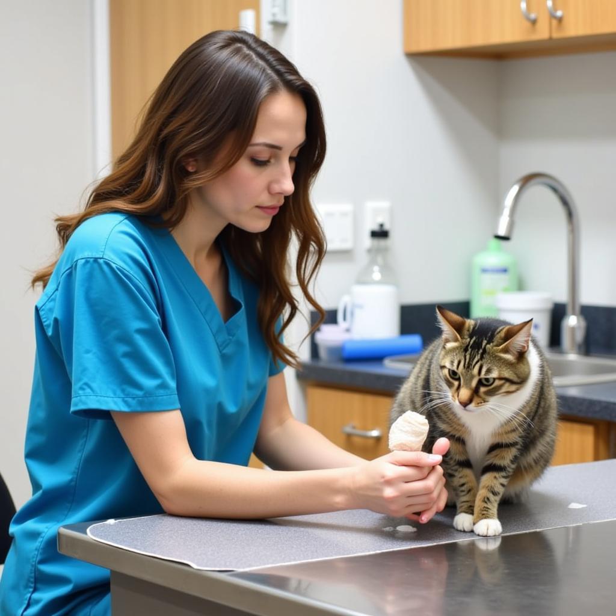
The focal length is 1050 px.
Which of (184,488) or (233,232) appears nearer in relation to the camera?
(184,488)

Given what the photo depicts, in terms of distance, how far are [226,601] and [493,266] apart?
2003 mm

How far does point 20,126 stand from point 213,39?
172 centimetres

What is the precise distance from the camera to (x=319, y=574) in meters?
1.04

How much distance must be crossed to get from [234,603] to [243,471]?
0.30 metres

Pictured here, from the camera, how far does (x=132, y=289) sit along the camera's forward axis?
1.32 meters

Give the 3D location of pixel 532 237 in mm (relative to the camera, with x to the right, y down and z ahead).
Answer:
(636, -201, 2994)

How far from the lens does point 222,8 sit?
9.16ft

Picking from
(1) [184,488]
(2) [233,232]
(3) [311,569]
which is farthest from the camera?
(2) [233,232]

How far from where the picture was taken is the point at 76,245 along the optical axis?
135cm

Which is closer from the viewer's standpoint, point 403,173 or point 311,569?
point 311,569

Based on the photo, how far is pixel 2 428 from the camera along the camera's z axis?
9.82 ft

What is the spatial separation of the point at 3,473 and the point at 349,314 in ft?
3.65

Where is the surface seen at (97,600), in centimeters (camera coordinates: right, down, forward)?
(-27, 38, 135)

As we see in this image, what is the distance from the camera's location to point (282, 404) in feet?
5.56

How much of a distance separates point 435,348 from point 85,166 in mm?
2022

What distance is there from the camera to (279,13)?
257 cm

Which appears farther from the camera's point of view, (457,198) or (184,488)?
(457,198)

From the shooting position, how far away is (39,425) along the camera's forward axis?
1.43 metres

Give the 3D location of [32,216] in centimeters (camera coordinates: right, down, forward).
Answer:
(-80, -26, 304)

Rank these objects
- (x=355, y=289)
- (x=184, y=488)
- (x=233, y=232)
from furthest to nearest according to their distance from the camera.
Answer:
(x=355, y=289) → (x=233, y=232) → (x=184, y=488)

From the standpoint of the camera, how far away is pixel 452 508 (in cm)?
135

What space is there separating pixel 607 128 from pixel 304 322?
37.8 inches
